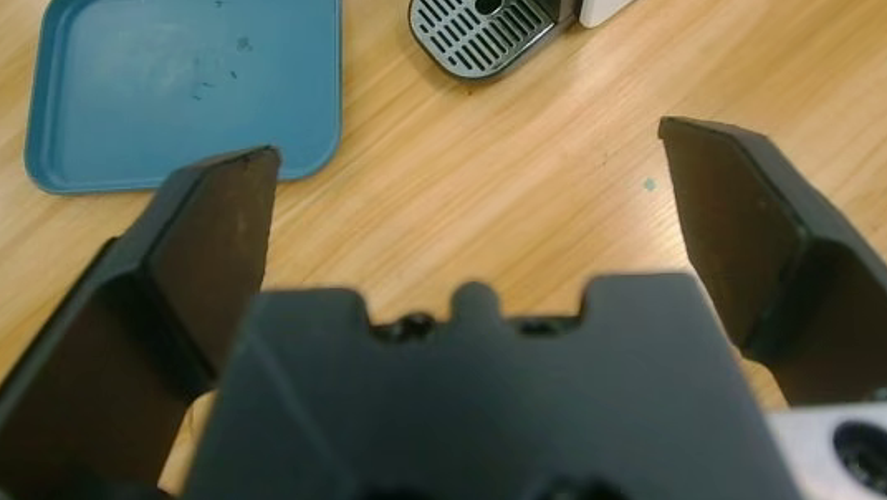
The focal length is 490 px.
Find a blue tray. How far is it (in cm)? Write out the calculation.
Pixel: (189, 75)
Edges: (33, 85), (341, 63)
Apparent size = √((341 - 33)² + (85 - 63)²) = 309 px
Physical size ≈ 24.1 cm
Distance = focal length · physical size / apparent size = 490 · 24.1 / 309 = 38.2 cm
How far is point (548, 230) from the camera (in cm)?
32.0
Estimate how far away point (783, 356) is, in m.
0.083
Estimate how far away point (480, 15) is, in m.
0.325
